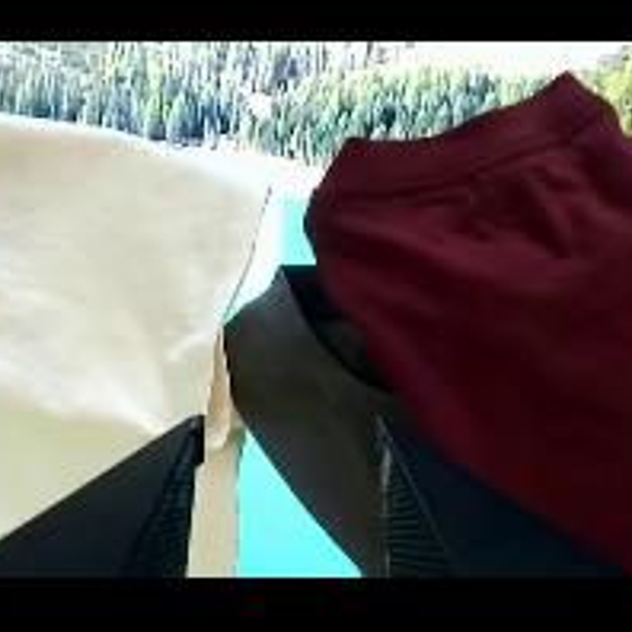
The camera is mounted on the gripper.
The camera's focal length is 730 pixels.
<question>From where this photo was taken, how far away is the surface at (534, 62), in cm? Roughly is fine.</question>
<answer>47 centimeters</answer>
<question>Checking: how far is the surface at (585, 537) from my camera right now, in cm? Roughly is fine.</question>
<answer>35 centimeters</answer>
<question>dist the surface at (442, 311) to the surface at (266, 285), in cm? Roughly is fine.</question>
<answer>12 centimeters</answer>
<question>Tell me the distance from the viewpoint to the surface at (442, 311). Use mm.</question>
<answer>351 millimeters</answer>
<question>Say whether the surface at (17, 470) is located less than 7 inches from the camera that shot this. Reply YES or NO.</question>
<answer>NO</answer>
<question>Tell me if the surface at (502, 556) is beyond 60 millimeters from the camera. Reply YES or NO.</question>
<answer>YES</answer>
